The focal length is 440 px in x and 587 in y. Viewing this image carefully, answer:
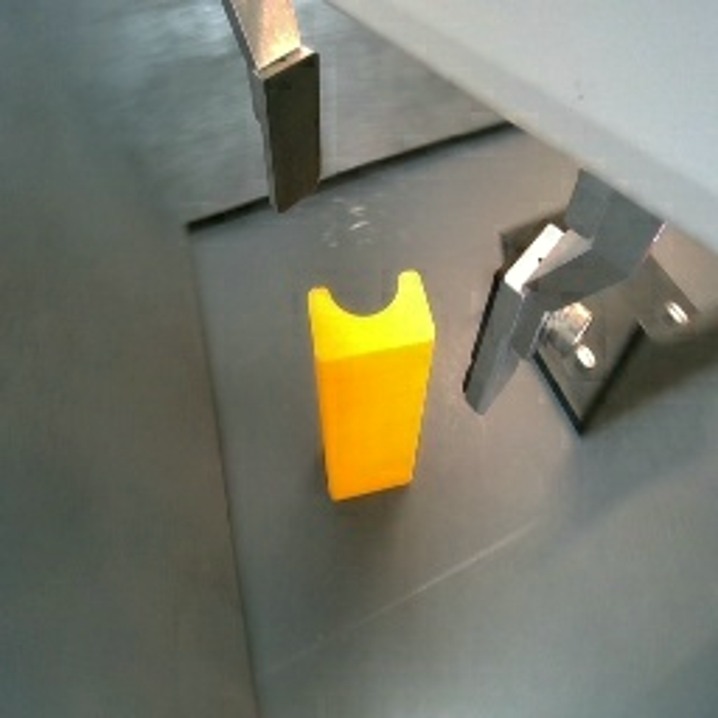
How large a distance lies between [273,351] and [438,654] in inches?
6.65

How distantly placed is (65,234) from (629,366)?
0.307 metres

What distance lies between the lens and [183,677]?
178 millimetres

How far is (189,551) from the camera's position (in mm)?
208

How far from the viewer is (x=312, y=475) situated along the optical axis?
25.6 centimetres

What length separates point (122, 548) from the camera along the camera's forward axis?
18.4 centimetres

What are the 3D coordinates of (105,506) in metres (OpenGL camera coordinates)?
(-0.106, -0.047, -0.187)

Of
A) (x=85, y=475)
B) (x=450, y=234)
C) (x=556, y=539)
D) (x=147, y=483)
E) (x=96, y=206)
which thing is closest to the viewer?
(x=85, y=475)

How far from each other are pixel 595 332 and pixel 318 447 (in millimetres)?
193

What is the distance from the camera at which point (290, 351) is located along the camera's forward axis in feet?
0.970

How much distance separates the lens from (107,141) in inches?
12.46

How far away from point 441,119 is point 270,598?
1.050 ft

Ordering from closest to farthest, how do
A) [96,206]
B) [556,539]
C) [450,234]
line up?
[556,539], [96,206], [450,234]

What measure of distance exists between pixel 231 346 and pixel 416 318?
16.2 cm

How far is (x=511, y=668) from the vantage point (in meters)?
0.209

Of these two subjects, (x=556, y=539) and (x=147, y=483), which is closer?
(x=147, y=483)

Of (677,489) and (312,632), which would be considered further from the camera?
(677,489)

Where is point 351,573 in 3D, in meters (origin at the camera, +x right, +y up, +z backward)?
(0.001, -0.083, -0.230)

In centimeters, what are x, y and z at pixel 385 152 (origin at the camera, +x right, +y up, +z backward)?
(3.0, 13.4, -37.4)

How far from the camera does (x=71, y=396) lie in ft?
0.656

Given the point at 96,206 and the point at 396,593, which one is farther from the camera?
the point at 96,206

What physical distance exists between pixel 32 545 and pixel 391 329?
14.7 centimetres

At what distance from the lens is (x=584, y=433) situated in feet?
0.859
